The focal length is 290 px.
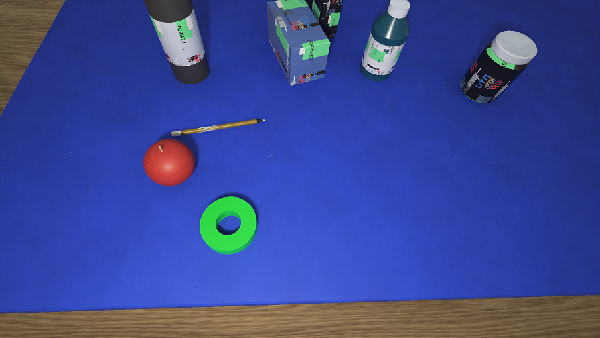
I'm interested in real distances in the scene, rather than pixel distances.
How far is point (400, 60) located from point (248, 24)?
306mm

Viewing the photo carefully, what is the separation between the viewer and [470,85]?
50.6 centimetres

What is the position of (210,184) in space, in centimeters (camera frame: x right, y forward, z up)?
(-12.6, 41.4, -2.1)

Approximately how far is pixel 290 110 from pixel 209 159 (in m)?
0.153

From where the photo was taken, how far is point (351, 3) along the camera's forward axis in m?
0.636

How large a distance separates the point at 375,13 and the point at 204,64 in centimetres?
38.2

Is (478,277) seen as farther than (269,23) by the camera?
No

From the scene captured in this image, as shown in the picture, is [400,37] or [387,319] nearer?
[400,37]

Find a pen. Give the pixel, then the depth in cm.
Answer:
(215, 127), 45.2 cm

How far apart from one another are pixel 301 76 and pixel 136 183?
0.304m

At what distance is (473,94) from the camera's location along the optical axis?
0.509 m

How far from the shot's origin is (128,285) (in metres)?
0.346

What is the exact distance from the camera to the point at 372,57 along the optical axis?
0.493 metres

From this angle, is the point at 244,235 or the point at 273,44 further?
the point at 273,44

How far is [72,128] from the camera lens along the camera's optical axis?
442 millimetres

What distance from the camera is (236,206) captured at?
1.249ft

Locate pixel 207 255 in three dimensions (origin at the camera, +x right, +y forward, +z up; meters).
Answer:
(-0.115, 0.368, -0.108)

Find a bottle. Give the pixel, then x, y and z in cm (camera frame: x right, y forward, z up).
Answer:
(386, 41), at (13.5, 45.9, 19.8)

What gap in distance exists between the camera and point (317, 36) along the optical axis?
46.2 centimetres

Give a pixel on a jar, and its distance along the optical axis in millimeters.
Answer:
[498,66], 453 millimeters
